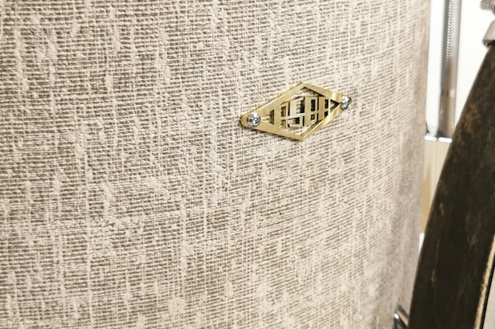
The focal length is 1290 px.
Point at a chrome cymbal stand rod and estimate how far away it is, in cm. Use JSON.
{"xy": [453, 9], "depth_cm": 88.4}
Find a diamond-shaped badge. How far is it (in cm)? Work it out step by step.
Location: (297, 111)
Opposite edges: (242, 124), (350, 99)
Apparent span = √((350 - 242)² + (124 - 99)²) = 111 px
True span ≈ 5.5 cm
Depth = focal length · true span / apparent span = 1290 · 5.5 / 111 = 63.9 cm
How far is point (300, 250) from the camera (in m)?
0.652
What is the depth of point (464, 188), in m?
0.688
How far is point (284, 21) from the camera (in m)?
0.620
